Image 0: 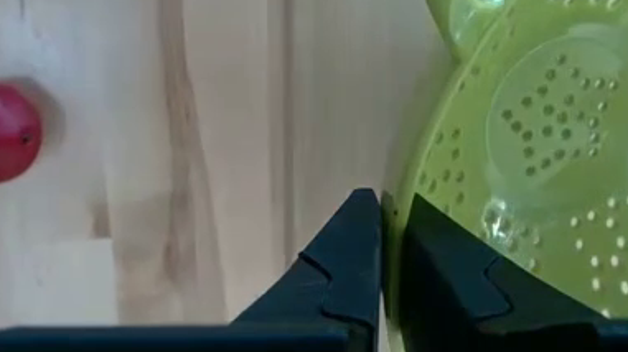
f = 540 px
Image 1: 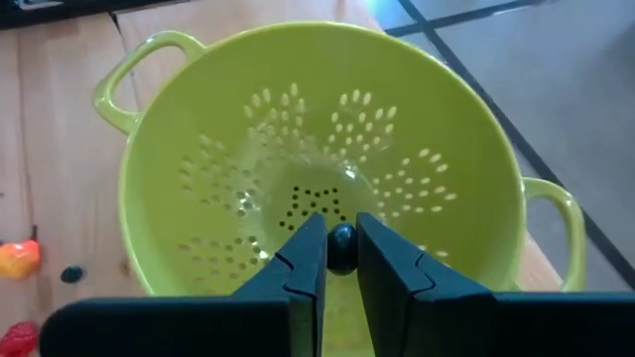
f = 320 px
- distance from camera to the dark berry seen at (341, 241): 10.4 centimeters
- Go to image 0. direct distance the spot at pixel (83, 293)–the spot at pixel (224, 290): 7.6 centimeters
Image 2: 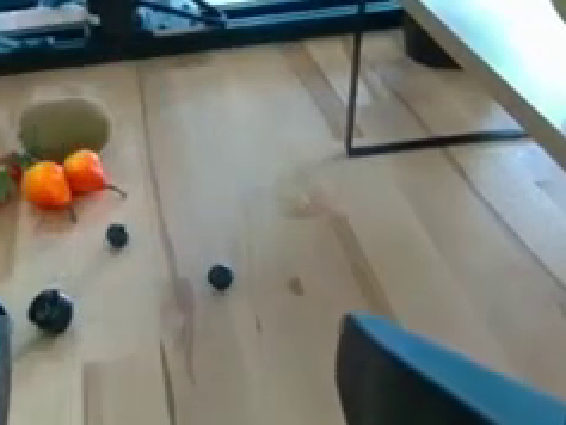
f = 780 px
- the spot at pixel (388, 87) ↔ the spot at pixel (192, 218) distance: 24.7 centimeters
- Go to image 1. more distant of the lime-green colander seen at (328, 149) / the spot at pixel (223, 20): the spot at pixel (223, 20)
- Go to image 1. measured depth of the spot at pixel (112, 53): 41.5 centimeters
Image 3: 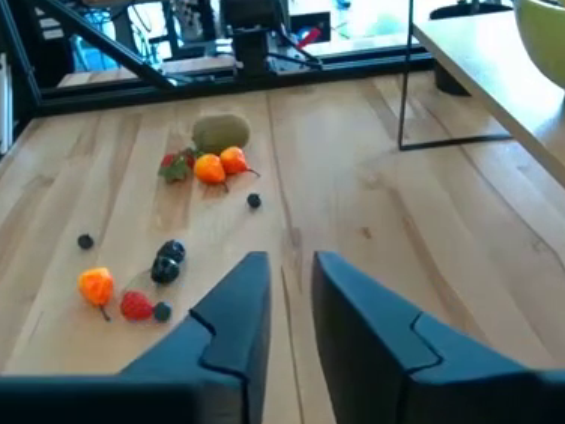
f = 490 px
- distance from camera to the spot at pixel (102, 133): 68.4 centimeters
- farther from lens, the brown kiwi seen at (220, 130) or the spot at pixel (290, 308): the brown kiwi seen at (220, 130)
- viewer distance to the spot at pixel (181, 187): 55.1 centimeters
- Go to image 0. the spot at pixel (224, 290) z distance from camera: 32.4 centimeters
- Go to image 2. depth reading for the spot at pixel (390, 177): 56.9 centimeters
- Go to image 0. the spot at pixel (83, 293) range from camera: 30.4 centimeters
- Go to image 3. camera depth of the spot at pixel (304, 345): 36.6 centimeters
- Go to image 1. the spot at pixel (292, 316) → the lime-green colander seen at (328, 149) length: 15.6 centimeters
